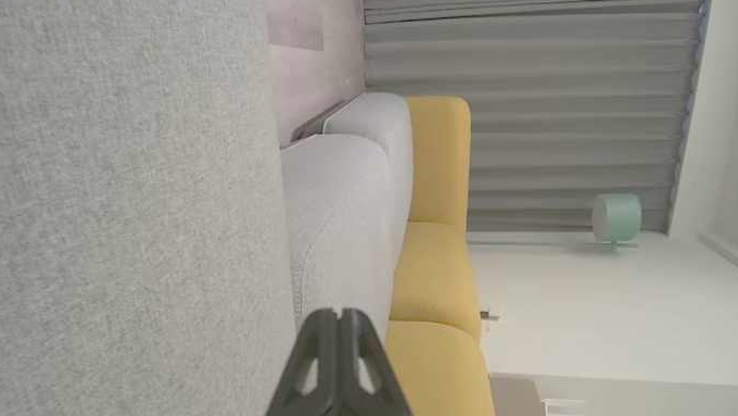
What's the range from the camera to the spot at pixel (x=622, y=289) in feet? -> About 9.1 feet.
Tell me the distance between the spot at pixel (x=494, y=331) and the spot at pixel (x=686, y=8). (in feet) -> About 7.9 feet.
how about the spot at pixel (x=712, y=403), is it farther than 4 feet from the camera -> Yes.
